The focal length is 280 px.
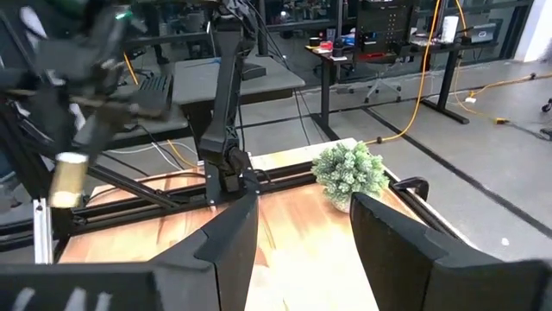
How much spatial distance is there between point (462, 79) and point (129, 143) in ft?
13.991

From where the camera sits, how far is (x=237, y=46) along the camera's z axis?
1.858ft

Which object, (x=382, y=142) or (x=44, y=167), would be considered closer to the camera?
(x=44, y=167)

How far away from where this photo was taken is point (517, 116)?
2.826m

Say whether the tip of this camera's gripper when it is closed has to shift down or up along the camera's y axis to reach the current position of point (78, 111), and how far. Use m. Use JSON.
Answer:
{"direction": "up", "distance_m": 0.069}

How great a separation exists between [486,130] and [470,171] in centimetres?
82.5

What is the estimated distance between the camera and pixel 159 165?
212.6 cm

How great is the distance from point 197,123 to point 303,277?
24.87 inches

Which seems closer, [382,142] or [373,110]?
[382,142]

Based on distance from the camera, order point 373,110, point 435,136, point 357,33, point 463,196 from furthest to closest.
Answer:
1. point 373,110
2. point 435,136
3. point 357,33
4. point 463,196

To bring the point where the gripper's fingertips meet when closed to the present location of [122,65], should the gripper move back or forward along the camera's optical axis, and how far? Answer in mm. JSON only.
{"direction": "forward", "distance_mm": 221}

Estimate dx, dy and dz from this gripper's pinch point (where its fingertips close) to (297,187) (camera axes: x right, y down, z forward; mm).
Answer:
(28, 60, 581)

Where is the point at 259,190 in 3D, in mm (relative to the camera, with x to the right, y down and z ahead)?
(-53, 84, 667)

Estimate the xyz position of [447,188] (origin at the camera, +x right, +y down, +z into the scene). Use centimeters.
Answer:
(115.1, 23.3, 193.3)

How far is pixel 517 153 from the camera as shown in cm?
225.5

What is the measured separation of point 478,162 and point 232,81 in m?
2.303

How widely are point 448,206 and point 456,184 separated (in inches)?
11.02

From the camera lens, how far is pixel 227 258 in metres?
0.066

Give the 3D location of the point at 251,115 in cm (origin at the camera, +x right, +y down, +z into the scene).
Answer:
(-34.4, -45.3, 319.0)

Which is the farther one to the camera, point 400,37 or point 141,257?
point 400,37

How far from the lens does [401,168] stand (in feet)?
7.125

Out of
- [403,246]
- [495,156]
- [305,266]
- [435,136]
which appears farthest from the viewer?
[435,136]

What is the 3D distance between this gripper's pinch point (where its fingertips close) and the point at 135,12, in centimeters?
37.0

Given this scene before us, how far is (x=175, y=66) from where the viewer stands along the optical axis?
1.247 m

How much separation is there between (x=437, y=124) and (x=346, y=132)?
36.42 inches

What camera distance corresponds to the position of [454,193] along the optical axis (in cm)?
187.8

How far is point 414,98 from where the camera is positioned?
11.005ft
